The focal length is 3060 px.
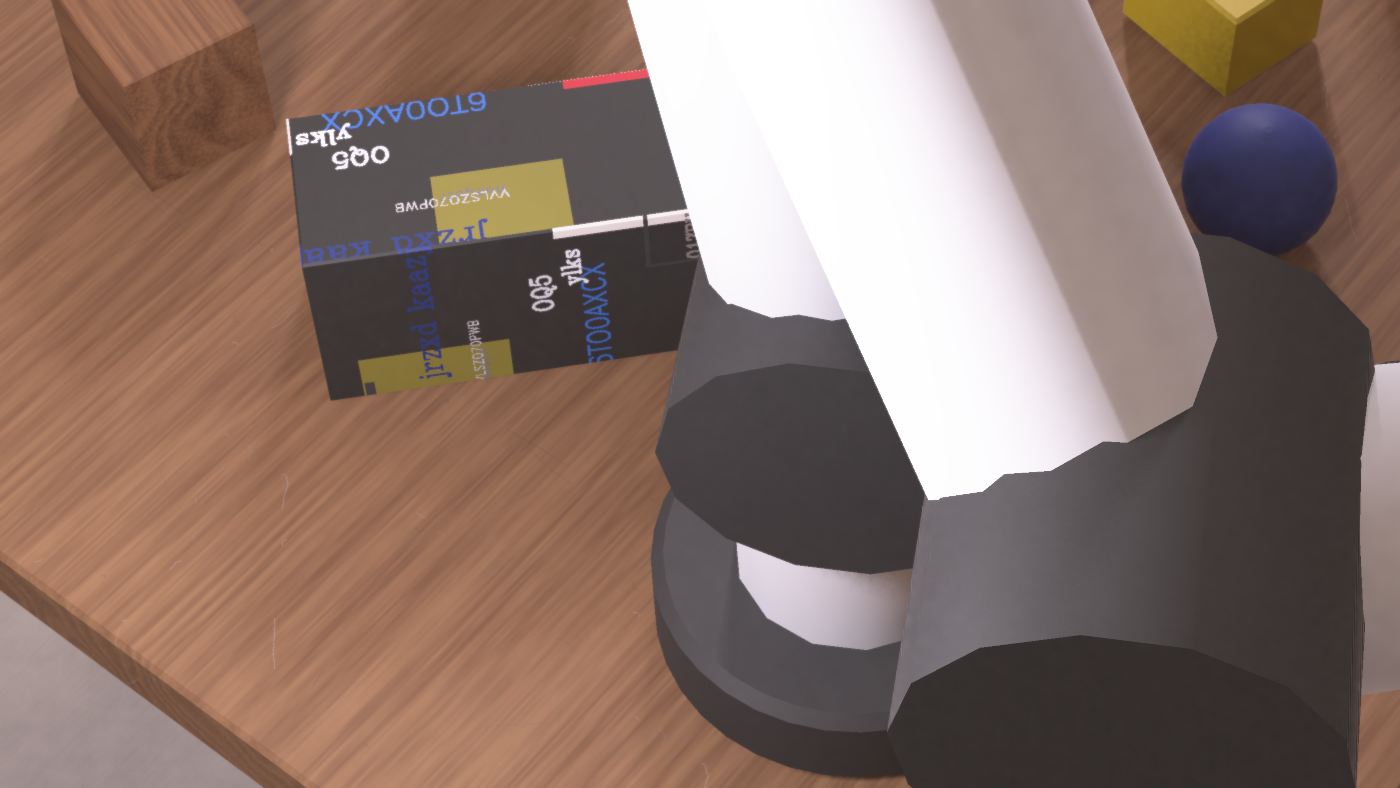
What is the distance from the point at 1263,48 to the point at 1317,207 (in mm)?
91

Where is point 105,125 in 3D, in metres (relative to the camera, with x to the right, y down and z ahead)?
(-0.213, -0.096, 1.094)

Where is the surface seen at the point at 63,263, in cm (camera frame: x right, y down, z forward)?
(-22.1, -4.5, 106.3)

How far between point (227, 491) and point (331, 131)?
0.403 ft

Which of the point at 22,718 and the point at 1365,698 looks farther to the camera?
the point at 22,718

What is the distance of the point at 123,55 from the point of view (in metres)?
1.043

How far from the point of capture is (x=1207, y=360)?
24.90 inches

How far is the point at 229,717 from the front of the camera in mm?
952

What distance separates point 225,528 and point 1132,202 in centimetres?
44.8

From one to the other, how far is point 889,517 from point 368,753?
0.673 feet

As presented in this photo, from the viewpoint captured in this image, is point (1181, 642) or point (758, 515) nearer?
point (1181, 642)

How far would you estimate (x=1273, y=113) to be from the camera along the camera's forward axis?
102.0cm

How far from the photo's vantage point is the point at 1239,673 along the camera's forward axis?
596 mm

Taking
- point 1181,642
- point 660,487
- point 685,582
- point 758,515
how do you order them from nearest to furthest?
point 1181,642, point 758,515, point 685,582, point 660,487

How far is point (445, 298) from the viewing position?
3.247 ft

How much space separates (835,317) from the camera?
790 mm

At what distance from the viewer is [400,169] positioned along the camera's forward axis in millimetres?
988
